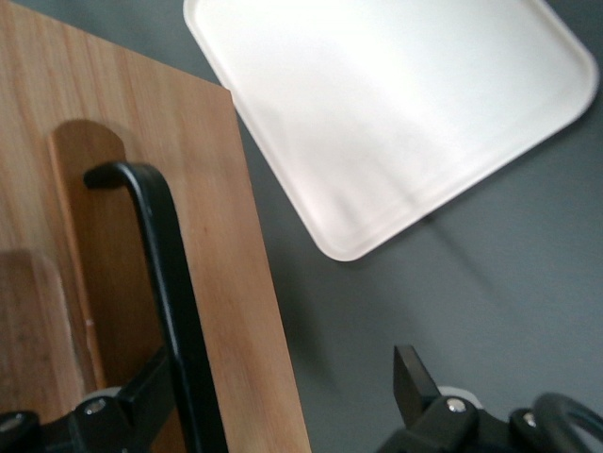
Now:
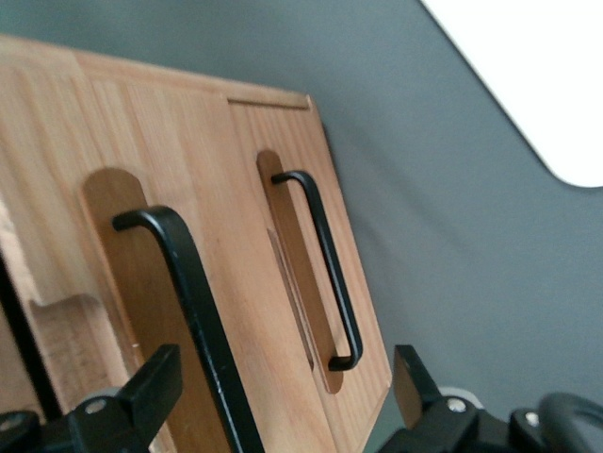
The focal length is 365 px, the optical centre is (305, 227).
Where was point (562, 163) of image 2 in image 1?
[332, 241]
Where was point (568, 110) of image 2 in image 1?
[333, 200]
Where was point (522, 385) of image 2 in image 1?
[320, 430]
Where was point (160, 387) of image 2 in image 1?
on the gripper
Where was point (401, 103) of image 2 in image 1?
hidden
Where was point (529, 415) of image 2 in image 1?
on the gripper
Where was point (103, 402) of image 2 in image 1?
on the gripper
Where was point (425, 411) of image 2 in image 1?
on the gripper
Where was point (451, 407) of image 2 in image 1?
on the gripper
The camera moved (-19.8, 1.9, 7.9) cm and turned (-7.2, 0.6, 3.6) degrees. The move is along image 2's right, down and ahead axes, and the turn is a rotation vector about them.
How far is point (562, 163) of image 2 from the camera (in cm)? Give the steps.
Match in image 1: (332, 241)
Lens distortion: small
With the camera's turn undone = (332, 241) rotated by (7.2, -0.6, -3.6) degrees = (328, 193)
Disparity in x = 328 − 562 = -234 px
Pixels from centre = 328 − 305 = 23 px
Depth = (focal length × move right − pixels from centre × move ahead) / disparity = (365 × (-19.8) − 23 × 7.9) / (-234) = (-7227 − 181.7) / (-234) = -7408.7 / (-234) = 31.7 cm
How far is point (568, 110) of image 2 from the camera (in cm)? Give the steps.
Match in image 1: (333, 200)
Lens distortion: small
With the camera's turn undone = (333, 200) rotated by (7.2, -0.6, -3.6) degrees = (326, 152)
Disparity in x = 326 − 568 = -242 px
Pixels from centre = 326 − 305 = 21 px
Depth = (focal length × move right − pixels from centre × move ahead) / disparity = (365 × (-19.8) − 21 × 7.9) / (-242) = (-7227 − 165.9) / (-242) = -7392.9 / (-242) = 30.5 cm
